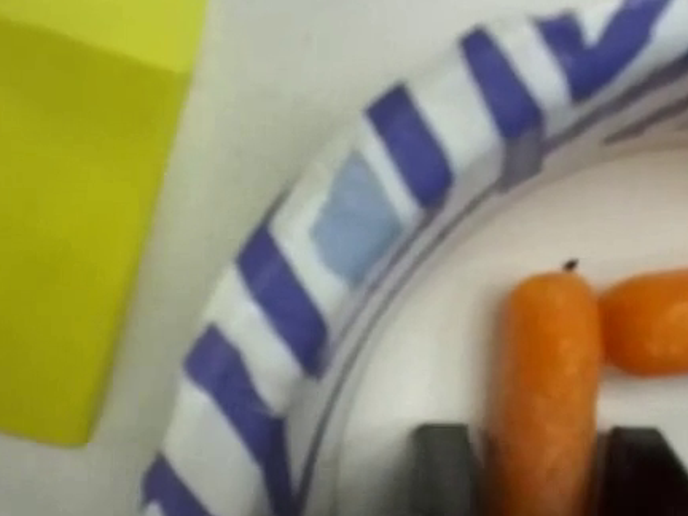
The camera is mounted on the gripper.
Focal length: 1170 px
[INFO] the surface at (236, 462) camera range: 0.13 m.
[INFO] depth to the surface at (77, 15): 0.14 m.
[INFO] depth of the yellow block near (39, 188): 0.14 m.
